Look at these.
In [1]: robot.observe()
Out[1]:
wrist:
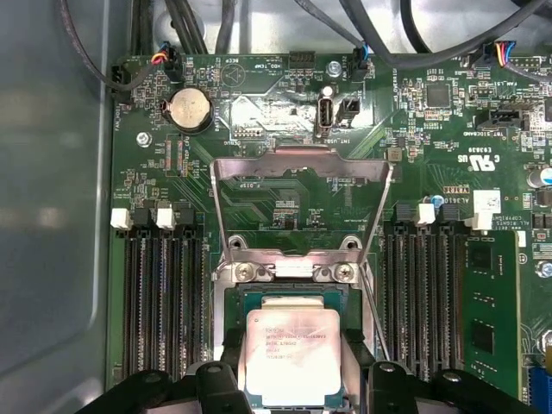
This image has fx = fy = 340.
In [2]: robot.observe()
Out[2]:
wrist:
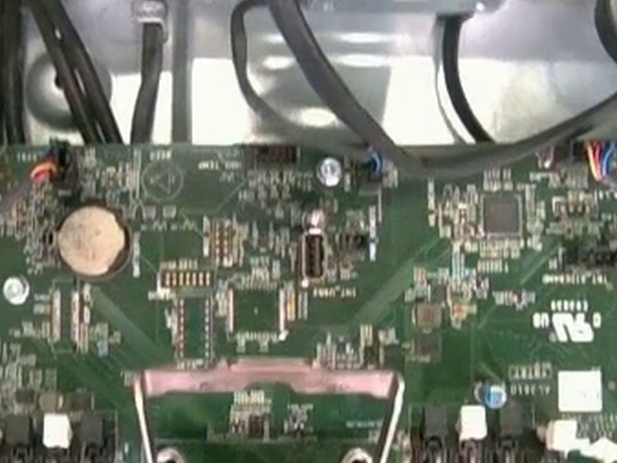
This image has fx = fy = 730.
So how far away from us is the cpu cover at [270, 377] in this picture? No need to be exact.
Estimated at 21 centimeters.

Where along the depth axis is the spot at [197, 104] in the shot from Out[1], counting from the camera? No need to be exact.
Looks like 16 centimeters.

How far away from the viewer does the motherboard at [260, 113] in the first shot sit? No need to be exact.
17 centimeters.

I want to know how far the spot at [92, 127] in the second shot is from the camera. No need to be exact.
That's 23 centimeters.

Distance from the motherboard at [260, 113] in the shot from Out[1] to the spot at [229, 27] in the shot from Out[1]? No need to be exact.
About 6 centimeters.

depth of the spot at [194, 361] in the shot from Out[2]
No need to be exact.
Its depth is about 21 centimeters.

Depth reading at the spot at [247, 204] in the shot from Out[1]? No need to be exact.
I'd say 17 centimeters.

